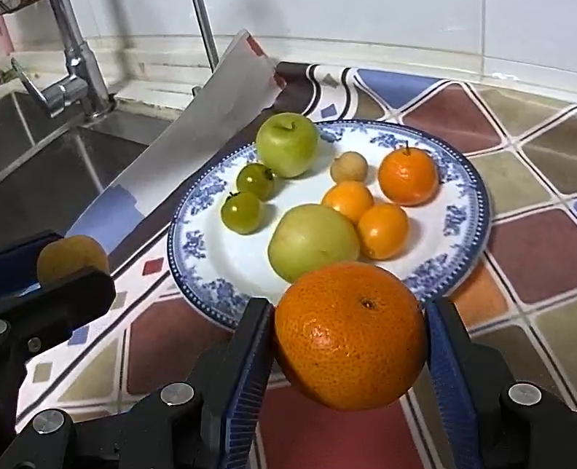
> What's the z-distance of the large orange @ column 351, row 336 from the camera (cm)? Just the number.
10.5
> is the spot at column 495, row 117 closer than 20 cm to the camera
No.
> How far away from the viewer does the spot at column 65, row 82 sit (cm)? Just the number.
52.7
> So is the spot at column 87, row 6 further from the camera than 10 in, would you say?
Yes.
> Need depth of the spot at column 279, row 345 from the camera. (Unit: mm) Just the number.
116
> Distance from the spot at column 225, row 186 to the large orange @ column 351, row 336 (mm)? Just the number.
260
